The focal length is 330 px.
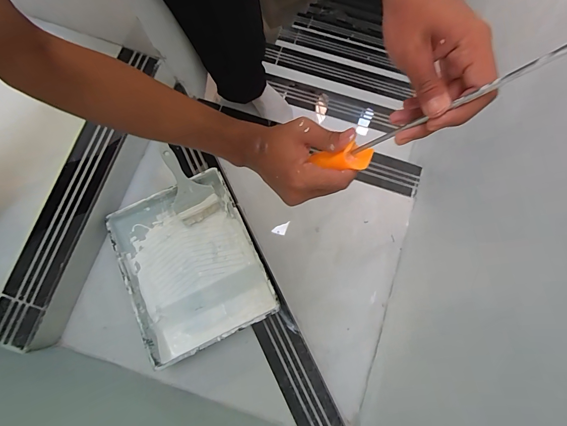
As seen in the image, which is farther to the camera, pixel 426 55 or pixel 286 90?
pixel 286 90

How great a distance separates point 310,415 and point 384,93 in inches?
49.77

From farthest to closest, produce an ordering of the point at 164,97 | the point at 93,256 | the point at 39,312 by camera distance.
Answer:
the point at 93,256 → the point at 39,312 → the point at 164,97

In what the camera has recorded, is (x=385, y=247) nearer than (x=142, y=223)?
No

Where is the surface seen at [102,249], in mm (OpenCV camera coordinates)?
(-433, 87, 784)

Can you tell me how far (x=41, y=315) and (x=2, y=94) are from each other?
1.934ft

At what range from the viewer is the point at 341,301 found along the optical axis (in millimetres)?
860

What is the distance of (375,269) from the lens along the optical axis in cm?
87.6

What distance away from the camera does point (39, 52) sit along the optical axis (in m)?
0.310

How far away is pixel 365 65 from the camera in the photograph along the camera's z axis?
1.651m

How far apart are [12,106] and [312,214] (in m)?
0.835

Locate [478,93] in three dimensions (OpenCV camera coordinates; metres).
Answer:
(0.137, -0.084, 0.230)

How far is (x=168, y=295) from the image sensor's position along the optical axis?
73.7cm

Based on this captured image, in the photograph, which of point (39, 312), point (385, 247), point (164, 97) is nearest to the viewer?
point (164, 97)

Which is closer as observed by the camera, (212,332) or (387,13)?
(387,13)

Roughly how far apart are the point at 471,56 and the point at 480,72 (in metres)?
0.014

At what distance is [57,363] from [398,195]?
1282mm

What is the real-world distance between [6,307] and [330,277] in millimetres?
723

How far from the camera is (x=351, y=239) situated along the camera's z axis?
0.900 m

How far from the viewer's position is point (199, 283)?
74.7 cm

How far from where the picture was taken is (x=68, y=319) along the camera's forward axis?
2.455ft

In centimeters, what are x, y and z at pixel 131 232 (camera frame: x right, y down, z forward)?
(-35.1, 4.6, 75.7)

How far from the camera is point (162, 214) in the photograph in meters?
0.771
